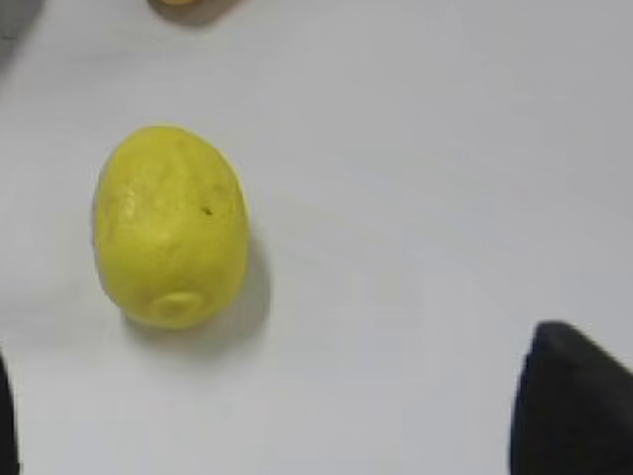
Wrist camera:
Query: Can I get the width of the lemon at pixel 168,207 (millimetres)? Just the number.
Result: 56
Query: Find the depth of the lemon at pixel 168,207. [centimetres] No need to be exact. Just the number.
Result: 34
